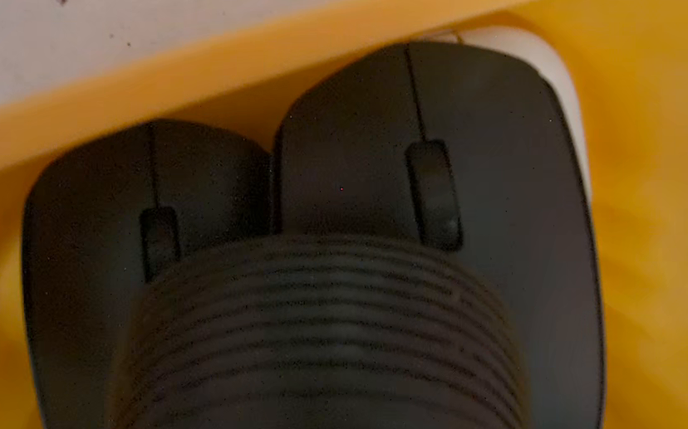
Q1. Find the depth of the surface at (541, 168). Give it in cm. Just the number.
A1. 9.5

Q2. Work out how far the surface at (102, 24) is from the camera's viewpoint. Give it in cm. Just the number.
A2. 11.2

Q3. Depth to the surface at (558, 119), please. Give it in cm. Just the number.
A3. 9.5

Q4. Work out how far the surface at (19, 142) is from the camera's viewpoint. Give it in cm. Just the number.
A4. 5.7

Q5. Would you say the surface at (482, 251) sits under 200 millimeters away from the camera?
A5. yes

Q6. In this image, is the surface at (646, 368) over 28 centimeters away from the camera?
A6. no

